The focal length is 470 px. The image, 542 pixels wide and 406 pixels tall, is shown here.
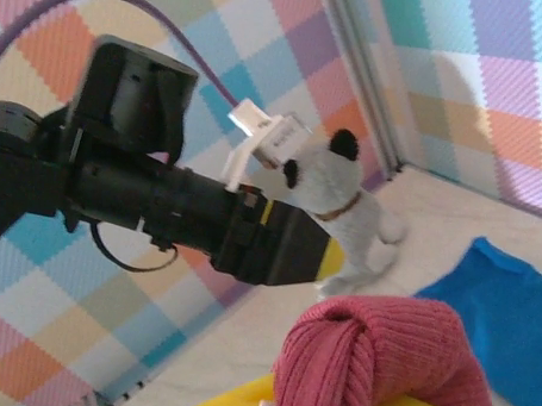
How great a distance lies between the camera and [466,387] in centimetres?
8.8

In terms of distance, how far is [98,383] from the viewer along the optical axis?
83.7 centimetres

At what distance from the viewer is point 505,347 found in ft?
1.74

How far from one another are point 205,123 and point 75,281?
12.68 inches

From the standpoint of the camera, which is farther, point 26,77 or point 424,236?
point 424,236

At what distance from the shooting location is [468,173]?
81.0cm

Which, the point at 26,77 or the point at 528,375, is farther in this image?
the point at 26,77

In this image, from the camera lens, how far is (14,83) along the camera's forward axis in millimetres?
620

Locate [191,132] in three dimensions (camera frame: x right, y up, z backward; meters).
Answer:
(-0.125, 0.111, -0.758)

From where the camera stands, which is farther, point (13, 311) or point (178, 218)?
point (13, 311)

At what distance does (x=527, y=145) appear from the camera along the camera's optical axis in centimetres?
65.5

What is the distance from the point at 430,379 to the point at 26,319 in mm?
781

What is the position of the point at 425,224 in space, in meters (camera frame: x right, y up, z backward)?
(0.267, -0.037, -0.789)

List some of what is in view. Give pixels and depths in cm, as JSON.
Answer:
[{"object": "white toy dog", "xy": [341, 201], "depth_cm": 69.3}]

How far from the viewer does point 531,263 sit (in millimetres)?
640

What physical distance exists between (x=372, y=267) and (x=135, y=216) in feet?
1.54

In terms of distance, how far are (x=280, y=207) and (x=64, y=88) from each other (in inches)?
17.80

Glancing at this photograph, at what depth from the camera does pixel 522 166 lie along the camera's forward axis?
2.260ft
